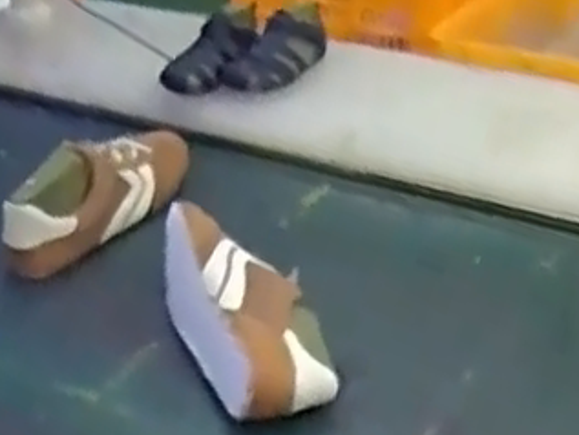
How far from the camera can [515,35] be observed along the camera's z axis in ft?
6.652

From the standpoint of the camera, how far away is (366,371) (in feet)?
3.185

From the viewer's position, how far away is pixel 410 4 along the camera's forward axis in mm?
1874

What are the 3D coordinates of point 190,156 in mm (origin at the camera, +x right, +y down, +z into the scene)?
(-110, -68, 1300)

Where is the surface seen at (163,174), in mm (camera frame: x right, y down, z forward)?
(-137, -47, 1261)

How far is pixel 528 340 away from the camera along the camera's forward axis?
3.256 ft

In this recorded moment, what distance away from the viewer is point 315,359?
0.941 m

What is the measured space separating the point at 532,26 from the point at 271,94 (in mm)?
841

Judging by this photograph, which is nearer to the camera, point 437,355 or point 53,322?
point 437,355

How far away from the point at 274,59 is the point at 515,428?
0.612m

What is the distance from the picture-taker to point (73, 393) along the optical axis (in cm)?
98.0

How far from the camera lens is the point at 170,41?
1579 mm

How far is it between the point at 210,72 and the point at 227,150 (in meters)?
0.100

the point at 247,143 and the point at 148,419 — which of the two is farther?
the point at 247,143

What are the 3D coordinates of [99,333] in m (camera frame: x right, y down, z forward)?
(-0.181, 0.111, 1.107)

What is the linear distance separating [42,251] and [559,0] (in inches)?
50.67

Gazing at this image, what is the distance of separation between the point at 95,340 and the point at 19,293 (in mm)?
95

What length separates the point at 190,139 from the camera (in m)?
1.323

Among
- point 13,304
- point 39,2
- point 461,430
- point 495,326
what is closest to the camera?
point 461,430

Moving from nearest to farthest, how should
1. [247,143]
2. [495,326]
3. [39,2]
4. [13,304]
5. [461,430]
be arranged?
[461,430]
[495,326]
[13,304]
[247,143]
[39,2]

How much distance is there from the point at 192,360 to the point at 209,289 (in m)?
0.067

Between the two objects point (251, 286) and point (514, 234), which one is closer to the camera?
point (251, 286)

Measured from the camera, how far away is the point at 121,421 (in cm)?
96.7
